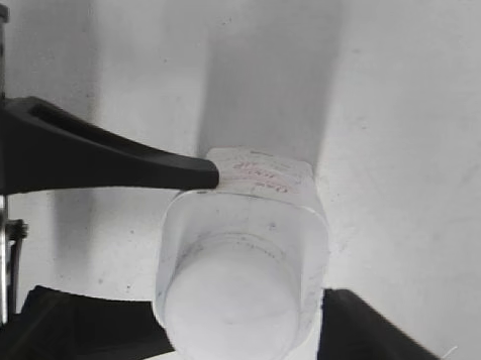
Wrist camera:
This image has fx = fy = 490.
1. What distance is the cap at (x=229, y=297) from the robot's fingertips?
approximately 0.6 in
